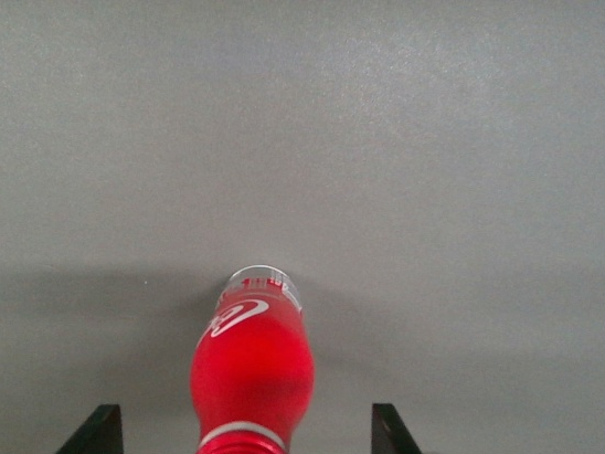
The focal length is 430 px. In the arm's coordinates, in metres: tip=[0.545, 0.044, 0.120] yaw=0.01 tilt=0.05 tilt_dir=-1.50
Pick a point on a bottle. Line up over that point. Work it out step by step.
Bottle: at (251, 370)
Spot straight below the gripper: (242, 411)
Gap right in the picture ≈ 0.004 m
Gap up in the picture ≈ 0.015 m
Picture right, in the arm's axes = (cos(yaw), sin(yaw)) = (cos(0.01), sin(0.01)) = (1.000, 0.010)
Picture up, in the arm's axes = (-sin(yaw), cos(yaw)) = (-0.010, 1.000)
Move = gap right × picture right + gap up × picture up = 0.004 × (1.000, 0.010) + 0.015 × (-0.010, 1.000) = (0.004, 0.015) m
Target = tip + move = (0.545, 0.044) + (0.004, 0.015) = (0.549, 0.059) m
Length of the move = √(0.004² + 0.015²) = 0.016 m
Already lined up (within 0.02 m)? 0.016 < 0.02, so yes
